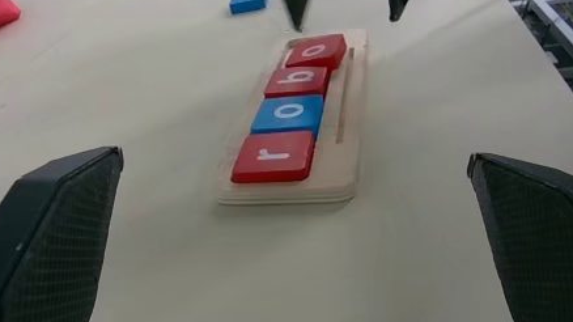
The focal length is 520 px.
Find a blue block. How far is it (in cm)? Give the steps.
Position in the image: (293, 113)
Edges: (257, 112), (320, 116)
Span in the image = √((320 - 257)² + (116 - 112)²) = 63 px
True span ≈ 3.2 cm
Depth = focal length · true span / span in the image = 520 · 3.2 / 63 = 26.4 cm
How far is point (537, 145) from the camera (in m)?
0.21
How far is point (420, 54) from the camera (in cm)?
29.7
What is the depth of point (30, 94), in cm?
39.6
